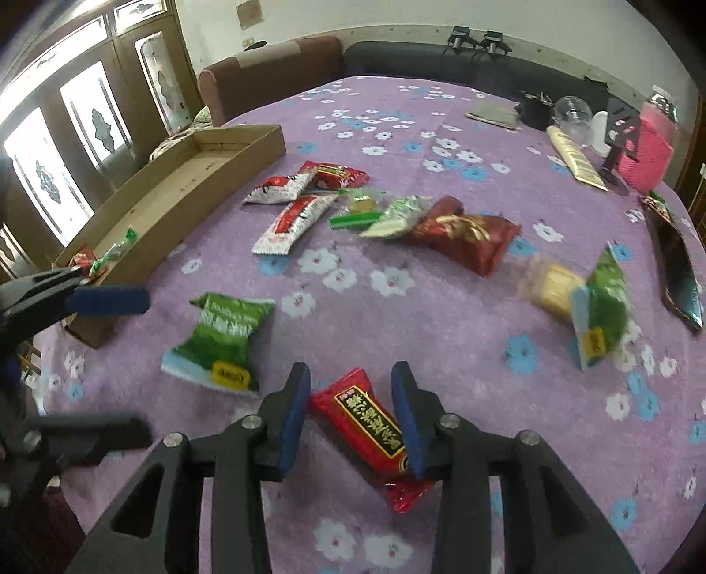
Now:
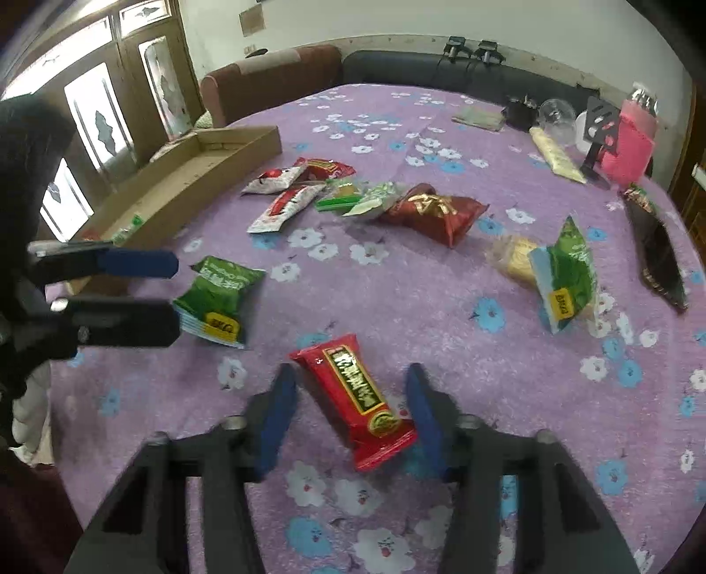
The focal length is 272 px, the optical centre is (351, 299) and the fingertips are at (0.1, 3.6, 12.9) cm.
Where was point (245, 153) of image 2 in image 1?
[246, 156]
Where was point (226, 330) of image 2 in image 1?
[236, 379]
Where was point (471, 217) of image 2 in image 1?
[503, 241]
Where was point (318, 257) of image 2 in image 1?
[335, 286]
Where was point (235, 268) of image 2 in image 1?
[241, 306]
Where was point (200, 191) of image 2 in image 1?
[199, 200]
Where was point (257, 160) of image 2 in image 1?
[260, 164]
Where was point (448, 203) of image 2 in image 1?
[481, 226]
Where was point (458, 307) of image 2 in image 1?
[490, 348]
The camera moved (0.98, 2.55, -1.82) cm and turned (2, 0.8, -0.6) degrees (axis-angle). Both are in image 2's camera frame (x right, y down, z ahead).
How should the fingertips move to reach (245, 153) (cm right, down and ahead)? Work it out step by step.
In image 1: (246, 156)
Lens distortion: too large to triangulate
Depth by eye ≈ 24.9 cm
Right of the camera ≈ -11.6 cm
Down from the camera ≈ -15.9 cm
From the fingertips = (right, down, depth) - fingertips = (-11.6, -15.9, 24.9) - (0.1, 3.6, 12.9) = (-11.7, -19.5, 12.0) cm
Between the fingers? no
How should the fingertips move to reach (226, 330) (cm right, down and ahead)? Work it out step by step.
In image 1: (236, 379)
Lens distortion: too large to triangulate
Depth by eye ≈ 13.4 cm
Right of the camera ≈ -6.7 cm
Down from the camera ≈ 1.7 cm
From the fingertips = (right, down, depth) - fingertips = (-6.7, 1.7, 13.4) - (0.1, 3.6, 12.9) = (-6.8, -1.9, 0.5) cm
Between the fingers? no
